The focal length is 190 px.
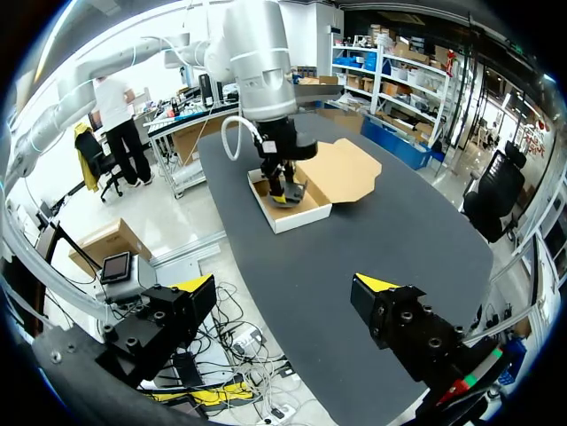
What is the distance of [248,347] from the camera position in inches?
31.03

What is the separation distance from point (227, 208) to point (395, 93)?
2998 millimetres

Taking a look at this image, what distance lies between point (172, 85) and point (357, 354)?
3.64 metres

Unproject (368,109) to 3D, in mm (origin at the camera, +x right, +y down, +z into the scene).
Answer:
(1398, -1740, 2561)

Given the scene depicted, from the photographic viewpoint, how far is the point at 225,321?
888mm

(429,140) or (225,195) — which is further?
(429,140)

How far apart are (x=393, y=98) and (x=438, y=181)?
54.25 inches

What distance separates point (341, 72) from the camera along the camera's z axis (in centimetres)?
288.5

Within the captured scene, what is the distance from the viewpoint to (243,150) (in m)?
0.68

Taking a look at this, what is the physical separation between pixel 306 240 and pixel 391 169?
1.503ft

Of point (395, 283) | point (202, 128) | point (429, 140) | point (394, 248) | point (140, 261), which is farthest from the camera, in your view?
point (429, 140)

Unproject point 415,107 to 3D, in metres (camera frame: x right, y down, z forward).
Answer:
(1.834, -1.494, 1.854)

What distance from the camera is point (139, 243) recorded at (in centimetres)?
103.3

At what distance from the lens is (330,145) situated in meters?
0.54

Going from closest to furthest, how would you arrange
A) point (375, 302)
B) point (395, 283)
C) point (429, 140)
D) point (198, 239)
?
point (375, 302) < point (395, 283) < point (198, 239) < point (429, 140)

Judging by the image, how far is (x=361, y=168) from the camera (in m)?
0.45

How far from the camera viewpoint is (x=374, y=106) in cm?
246.7

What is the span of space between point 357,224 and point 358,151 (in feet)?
0.69

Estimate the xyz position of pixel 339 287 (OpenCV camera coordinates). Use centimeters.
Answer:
(10.1, 14.0, 32.1)

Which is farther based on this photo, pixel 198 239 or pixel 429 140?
pixel 429 140

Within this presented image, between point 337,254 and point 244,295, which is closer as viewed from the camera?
point 337,254

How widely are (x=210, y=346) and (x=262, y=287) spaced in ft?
2.52

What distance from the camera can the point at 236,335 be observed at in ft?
2.74
